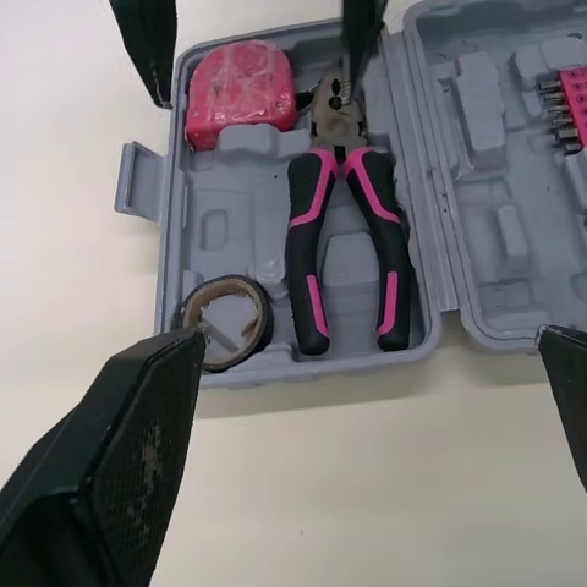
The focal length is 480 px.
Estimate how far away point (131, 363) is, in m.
0.073
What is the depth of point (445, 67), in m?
0.246
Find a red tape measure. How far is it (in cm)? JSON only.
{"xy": [240, 98], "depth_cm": 25.0}
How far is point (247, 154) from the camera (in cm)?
24.7
